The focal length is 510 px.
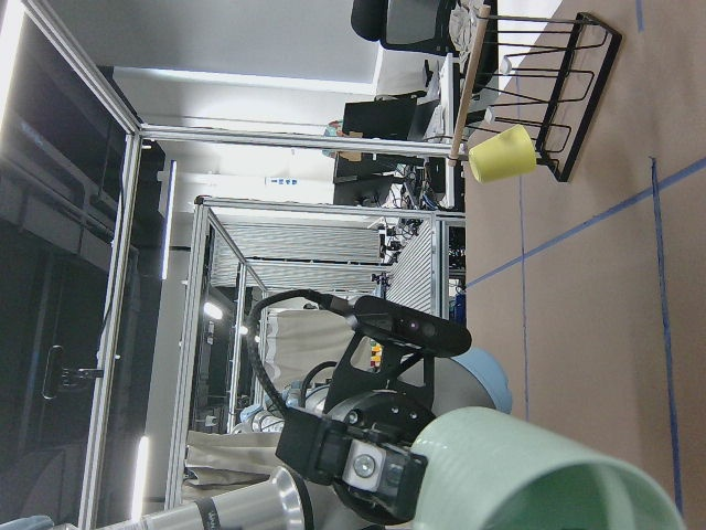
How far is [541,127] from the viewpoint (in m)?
0.901

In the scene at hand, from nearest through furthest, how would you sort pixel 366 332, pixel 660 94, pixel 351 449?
pixel 351 449
pixel 366 332
pixel 660 94

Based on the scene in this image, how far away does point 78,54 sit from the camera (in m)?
1.061

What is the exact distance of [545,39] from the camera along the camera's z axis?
922 mm

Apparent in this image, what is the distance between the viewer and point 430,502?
0.673 feet

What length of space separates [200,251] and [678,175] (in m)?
1.700

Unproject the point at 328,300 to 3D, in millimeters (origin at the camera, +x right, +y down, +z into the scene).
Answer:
(-17, 24, 325)

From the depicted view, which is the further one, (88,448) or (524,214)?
(88,448)

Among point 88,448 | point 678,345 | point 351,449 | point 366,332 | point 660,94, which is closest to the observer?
point 351,449

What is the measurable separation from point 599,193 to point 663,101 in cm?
16.1

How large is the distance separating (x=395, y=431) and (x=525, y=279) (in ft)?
2.464

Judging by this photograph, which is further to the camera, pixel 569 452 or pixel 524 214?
pixel 524 214

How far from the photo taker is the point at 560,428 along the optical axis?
0.815m

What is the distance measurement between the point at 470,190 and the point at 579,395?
2.457 ft

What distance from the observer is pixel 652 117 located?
60.8 cm

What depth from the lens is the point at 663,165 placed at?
0.583 m

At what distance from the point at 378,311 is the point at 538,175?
71.6cm

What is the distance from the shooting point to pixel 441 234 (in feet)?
6.868

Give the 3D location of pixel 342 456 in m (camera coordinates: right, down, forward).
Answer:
(-0.006, 0.091, 0.240)

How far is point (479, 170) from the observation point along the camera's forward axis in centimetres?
77.7

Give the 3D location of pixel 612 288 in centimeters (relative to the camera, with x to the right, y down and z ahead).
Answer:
(34.5, 3.4, 68.1)

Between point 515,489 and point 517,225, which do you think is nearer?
point 515,489

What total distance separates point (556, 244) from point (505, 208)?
269mm
